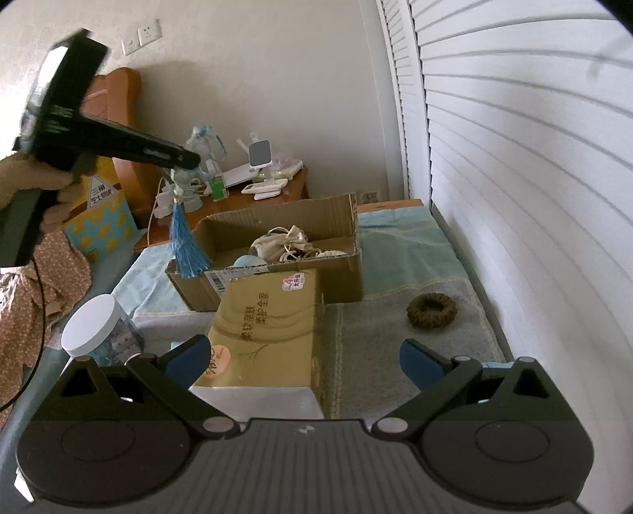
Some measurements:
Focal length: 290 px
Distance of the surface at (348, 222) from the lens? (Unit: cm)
The camera is 39.3 cm from the surface at (348, 222).

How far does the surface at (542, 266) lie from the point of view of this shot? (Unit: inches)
It's 6.5 in away.

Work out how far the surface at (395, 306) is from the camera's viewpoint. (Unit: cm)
Maybe 29.0 cm.

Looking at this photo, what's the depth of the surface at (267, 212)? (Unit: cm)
About 40.3 cm.

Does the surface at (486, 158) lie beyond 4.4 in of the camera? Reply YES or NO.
YES

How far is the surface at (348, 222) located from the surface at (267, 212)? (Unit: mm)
Estimated: 112 mm.

